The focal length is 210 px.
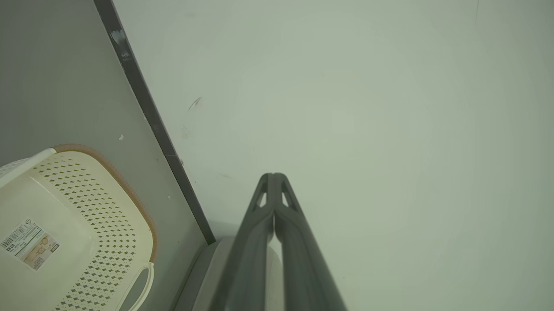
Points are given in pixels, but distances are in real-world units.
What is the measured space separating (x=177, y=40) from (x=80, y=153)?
1.074ft

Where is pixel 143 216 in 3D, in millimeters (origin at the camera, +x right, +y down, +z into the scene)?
(-263, 129, 413)

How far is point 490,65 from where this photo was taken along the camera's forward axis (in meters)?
0.410

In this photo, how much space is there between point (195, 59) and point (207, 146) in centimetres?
24.3

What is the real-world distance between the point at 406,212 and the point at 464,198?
0.517ft

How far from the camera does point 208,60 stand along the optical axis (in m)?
0.504

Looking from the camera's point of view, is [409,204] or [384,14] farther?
[409,204]

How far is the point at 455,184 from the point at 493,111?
0.210 m

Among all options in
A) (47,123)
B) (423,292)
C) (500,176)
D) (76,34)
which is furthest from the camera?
(423,292)

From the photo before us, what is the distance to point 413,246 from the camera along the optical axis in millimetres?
704

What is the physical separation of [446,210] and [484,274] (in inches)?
15.06

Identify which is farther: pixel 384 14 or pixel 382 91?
pixel 382 91

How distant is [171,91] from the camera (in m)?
0.560

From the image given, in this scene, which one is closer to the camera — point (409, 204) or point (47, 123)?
point (47, 123)

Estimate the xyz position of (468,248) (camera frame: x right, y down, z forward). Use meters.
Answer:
(0.632, 0.321, 0.665)

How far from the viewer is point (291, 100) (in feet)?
1.724

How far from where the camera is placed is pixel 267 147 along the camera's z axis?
0.607m

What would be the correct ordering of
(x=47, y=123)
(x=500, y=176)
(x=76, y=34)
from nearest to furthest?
(x=47, y=123) < (x=76, y=34) < (x=500, y=176)

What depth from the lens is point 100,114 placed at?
46.9 cm

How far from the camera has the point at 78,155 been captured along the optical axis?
314mm

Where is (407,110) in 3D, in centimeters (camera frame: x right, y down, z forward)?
(30.4, -9.5, 48.9)

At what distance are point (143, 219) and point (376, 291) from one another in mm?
943

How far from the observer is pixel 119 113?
52.1cm
